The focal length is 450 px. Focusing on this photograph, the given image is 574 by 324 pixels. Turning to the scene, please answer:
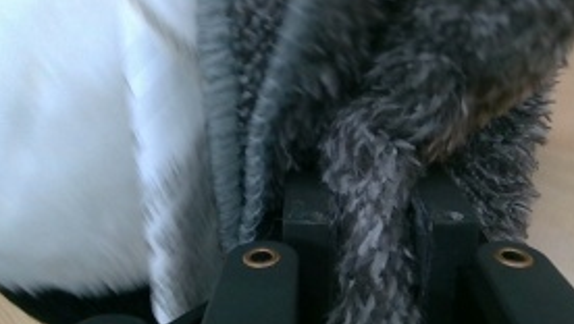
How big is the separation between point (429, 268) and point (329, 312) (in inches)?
0.73

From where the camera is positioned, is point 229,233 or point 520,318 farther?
point 229,233

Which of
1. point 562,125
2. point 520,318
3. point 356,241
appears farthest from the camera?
point 562,125

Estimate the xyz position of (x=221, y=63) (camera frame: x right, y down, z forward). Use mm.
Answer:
(-12, -18, 85)

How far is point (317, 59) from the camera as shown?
0.280 feet

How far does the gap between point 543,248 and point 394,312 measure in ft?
0.329

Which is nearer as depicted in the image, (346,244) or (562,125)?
(346,244)

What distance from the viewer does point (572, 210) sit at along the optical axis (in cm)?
14.9

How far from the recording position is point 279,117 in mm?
88

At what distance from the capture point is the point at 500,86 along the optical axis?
84mm

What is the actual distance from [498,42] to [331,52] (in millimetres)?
31

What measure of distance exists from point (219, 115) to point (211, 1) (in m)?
0.021

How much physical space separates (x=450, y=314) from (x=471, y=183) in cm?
3.9

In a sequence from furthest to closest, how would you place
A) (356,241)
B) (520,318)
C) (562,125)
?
(562,125) → (356,241) → (520,318)

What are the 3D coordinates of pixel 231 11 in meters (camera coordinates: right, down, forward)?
(-0.010, -0.028, 0.083)

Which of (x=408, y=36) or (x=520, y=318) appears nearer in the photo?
(x=520, y=318)

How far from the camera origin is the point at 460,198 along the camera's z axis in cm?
7.9

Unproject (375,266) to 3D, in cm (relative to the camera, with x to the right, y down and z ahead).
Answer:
(1.5, 1.8, 7.6)

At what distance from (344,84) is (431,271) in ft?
0.127

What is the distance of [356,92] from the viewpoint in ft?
0.292

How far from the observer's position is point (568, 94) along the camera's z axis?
17.0 centimetres

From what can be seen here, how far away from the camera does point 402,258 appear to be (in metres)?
0.078

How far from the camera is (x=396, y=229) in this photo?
3.10 inches
